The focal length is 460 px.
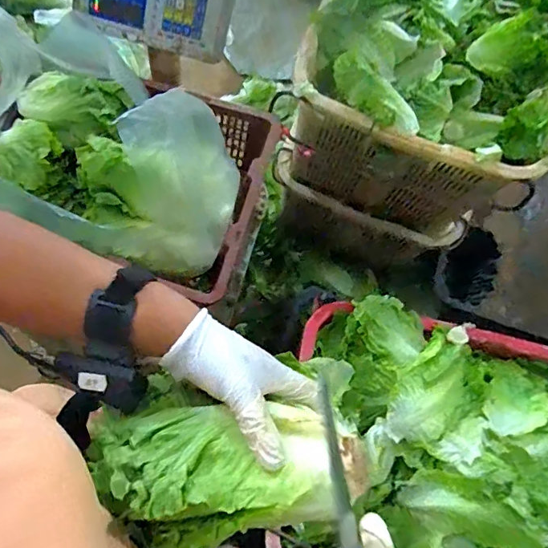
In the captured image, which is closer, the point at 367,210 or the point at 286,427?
the point at 286,427

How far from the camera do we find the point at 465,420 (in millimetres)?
808

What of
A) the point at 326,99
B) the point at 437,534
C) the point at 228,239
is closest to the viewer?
the point at 228,239

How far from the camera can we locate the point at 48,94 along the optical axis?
2.220ft

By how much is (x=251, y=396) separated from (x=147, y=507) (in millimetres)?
93

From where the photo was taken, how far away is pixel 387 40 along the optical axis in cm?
86.0

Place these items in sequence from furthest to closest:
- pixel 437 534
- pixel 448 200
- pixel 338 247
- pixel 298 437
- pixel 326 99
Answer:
pixel 338 247 → pixel 448 200 → pixel 326 99 → pixel 437 534 → pixel 298 437

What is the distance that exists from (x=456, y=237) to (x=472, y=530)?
2.053 feet

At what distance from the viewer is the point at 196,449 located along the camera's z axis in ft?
0.99

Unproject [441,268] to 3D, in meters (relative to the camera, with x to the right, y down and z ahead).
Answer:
(0.436, -0.015, 1.279)

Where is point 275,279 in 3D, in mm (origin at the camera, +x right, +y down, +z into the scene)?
(-1, 16, 1364)

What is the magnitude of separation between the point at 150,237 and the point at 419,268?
2.755ft

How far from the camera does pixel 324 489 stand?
294 mm

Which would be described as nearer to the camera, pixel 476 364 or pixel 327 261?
pixel 476 364

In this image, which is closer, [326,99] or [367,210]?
[326,99]

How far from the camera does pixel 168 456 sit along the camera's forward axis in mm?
301

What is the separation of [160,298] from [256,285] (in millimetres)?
1038

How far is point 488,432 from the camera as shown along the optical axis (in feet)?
2.55

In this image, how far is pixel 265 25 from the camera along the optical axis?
69.04 inches

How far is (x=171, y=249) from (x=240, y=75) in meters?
1.20

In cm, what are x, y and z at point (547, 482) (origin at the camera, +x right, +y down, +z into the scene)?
(39.1, 30.2, 72.0)

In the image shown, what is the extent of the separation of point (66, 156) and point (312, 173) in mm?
579

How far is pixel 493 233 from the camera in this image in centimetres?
133.5
